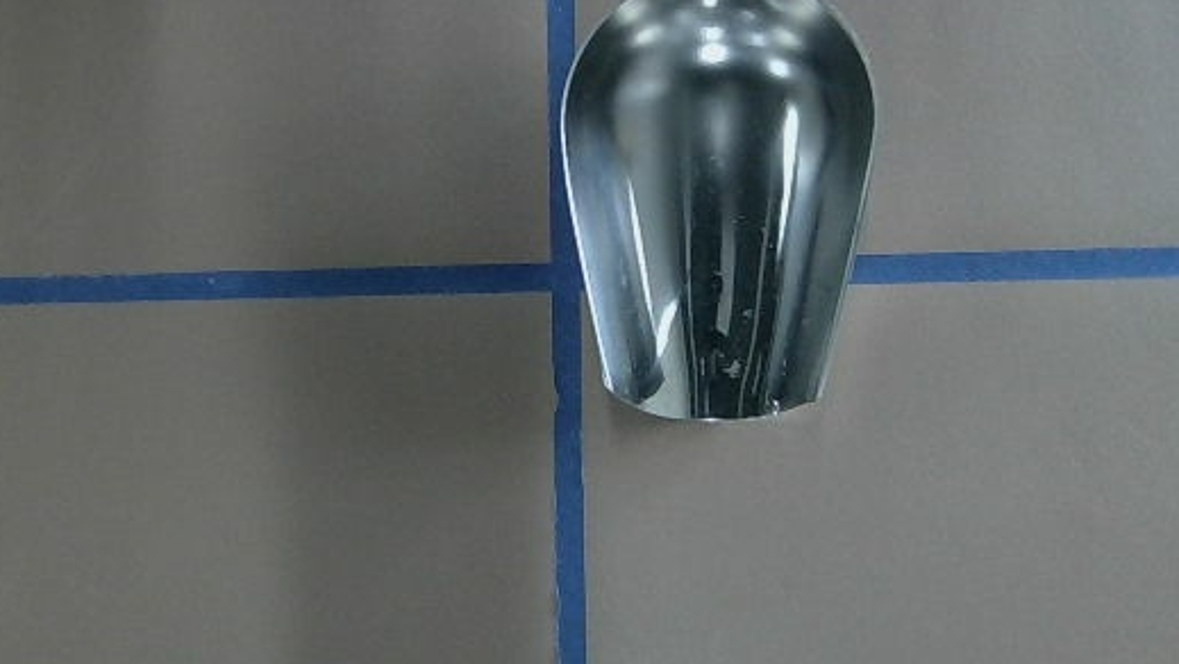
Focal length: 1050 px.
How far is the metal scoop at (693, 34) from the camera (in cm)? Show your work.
Real size ≈ 7.8 cm
Edge pixels: (591, 34), (850, 34)
Apparent size = 850 − 591 = 259 px
Distance = focal length × real size / apparent size = 1050 × 7.8 / 259 = 31.6 cm
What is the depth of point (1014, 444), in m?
0.349
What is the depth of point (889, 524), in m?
0.350
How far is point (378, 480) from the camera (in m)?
0.366
